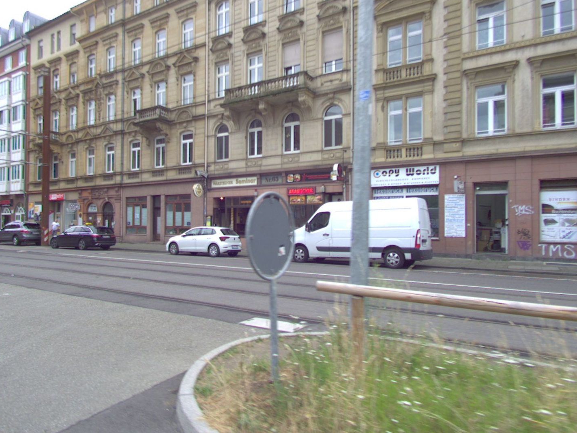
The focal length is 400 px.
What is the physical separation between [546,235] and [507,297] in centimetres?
1047

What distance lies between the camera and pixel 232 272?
11.6 metres

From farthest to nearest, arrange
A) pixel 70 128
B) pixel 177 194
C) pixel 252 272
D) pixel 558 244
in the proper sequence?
pixel 70 128
pixel 177 194
pixel 558 244
pixel 252 272

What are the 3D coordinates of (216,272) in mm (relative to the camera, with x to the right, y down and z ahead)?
(-2102, 1581, 11597)

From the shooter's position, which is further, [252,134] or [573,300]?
[252,134]

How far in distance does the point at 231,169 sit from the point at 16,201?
84.7ft

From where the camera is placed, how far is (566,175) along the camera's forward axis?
16564 millimetres

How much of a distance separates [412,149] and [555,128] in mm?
5153

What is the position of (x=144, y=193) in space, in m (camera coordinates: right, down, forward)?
(-10.21, -1.59, 27.73)

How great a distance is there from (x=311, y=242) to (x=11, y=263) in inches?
435

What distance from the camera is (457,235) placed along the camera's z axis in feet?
59.7

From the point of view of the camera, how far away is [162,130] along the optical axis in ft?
85.6

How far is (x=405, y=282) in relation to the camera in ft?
33.9

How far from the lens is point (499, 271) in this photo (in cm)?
1444

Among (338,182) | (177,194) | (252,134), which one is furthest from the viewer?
(177,194)

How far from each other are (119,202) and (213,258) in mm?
14675

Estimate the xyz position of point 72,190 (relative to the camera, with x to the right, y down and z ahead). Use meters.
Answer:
(-17.86, -2.12, 31.75)

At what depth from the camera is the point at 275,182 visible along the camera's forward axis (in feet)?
74.5

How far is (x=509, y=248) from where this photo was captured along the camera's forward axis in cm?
1932

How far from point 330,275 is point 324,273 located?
0.74 metres

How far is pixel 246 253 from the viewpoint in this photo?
20948mm

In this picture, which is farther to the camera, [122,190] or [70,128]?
[70,128]

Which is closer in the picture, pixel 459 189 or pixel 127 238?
pixel 459 189
